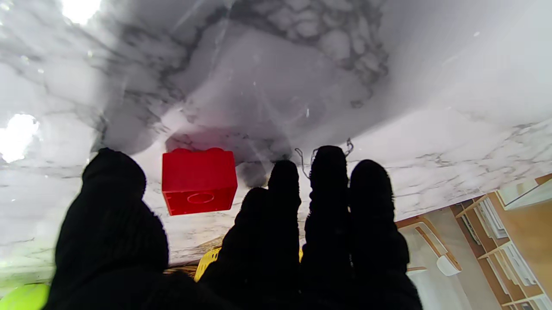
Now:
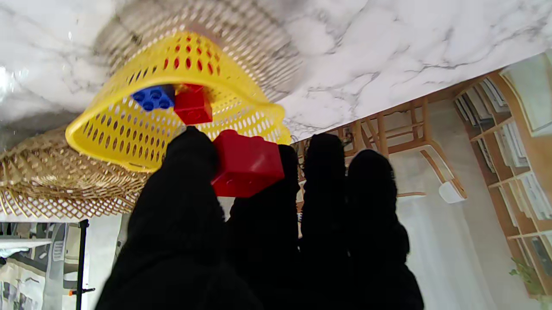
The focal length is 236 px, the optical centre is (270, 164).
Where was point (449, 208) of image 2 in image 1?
[448, 280]
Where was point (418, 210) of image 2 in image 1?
[421, 284]
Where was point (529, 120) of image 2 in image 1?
[500, 196]
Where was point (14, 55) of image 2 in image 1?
hidden
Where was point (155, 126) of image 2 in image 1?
hidden
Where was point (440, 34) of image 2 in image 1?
[411, 205]
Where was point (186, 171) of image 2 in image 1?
on the gripper
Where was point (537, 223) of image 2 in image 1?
[524, 289]
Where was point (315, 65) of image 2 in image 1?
hidden
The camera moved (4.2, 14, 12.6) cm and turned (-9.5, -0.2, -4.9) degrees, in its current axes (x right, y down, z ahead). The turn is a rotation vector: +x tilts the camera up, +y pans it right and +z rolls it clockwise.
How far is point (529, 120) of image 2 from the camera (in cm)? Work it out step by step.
Match in image 1: (500, 196)
Lens distortion: too large to triangulate
Depth: about 54.3 cm
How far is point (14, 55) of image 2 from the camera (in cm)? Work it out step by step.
Match in image 1: hidden, so can't triangulate
Depth: about 18.4 cm
